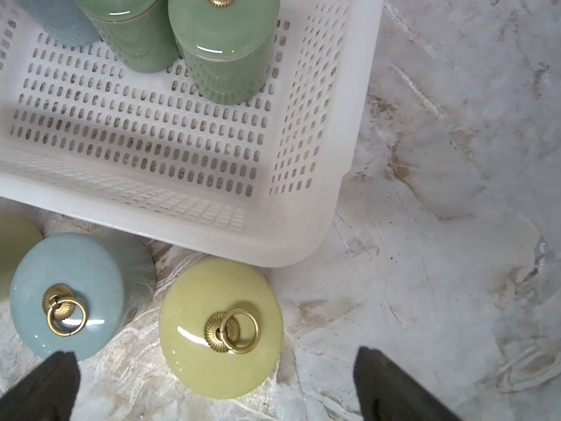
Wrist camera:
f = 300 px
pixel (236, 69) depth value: 21.3 cm
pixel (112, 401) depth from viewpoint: 24.8 cm
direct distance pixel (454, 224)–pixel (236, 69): 23.3 cm
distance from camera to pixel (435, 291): 29.8 cm
